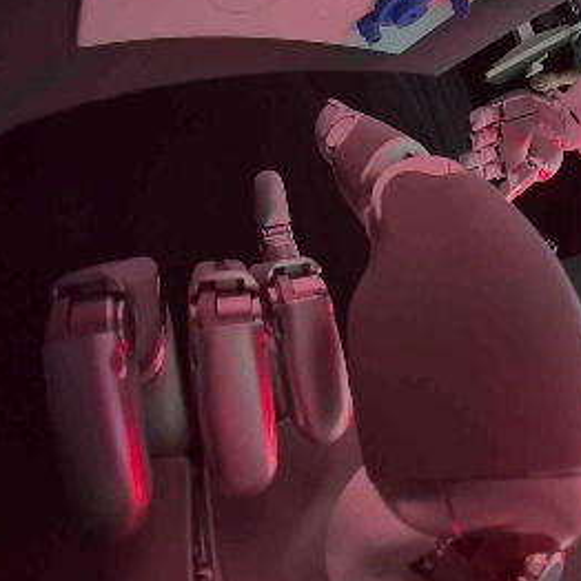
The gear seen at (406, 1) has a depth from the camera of 7.5 inches.
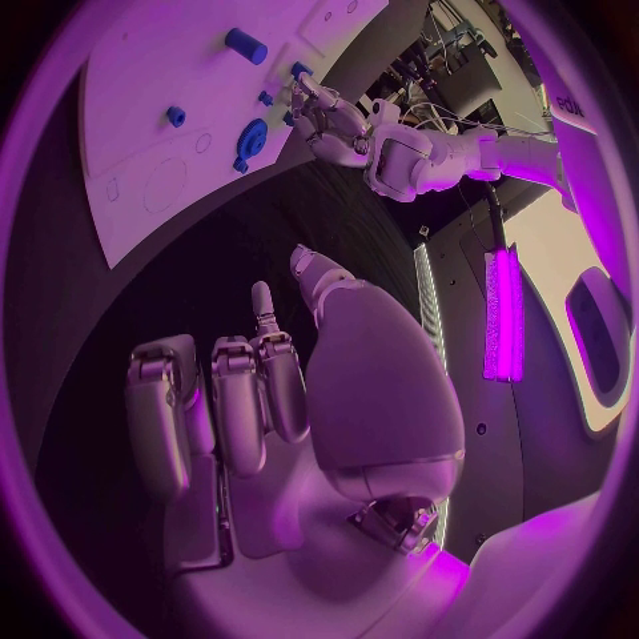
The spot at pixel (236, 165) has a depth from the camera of 9.8 inches.
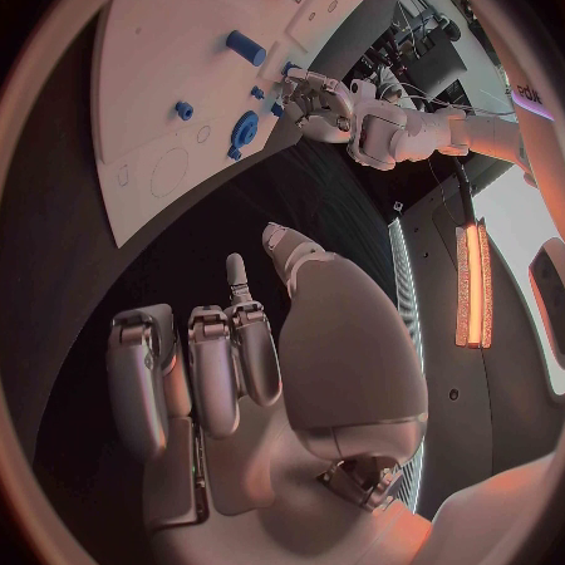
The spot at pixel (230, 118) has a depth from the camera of 8.3 inches.
